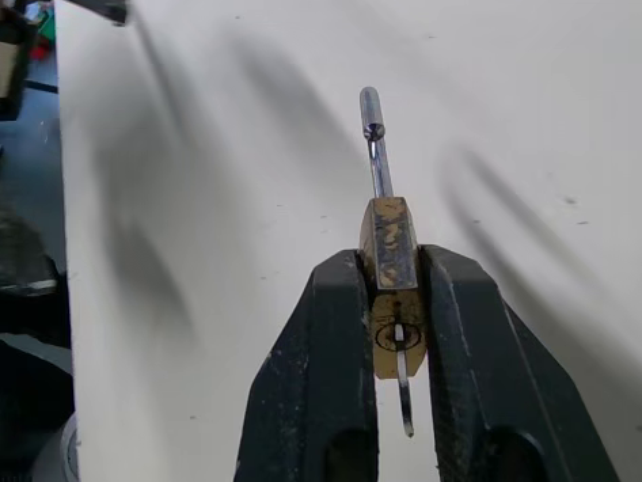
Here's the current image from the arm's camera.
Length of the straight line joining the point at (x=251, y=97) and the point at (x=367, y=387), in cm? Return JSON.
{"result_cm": 14.0}

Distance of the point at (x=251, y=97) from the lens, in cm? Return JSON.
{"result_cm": 18.5}

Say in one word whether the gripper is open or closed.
Closed

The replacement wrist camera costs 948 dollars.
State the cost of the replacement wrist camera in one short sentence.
The replacement wrist camera costs 948 dollars.

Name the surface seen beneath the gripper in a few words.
A white tabletop

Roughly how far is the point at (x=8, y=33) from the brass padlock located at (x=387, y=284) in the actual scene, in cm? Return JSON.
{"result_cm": 14.9}

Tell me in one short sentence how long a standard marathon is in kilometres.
A standard marathon is about 42.2 kilometres long.

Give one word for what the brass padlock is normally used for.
Locking

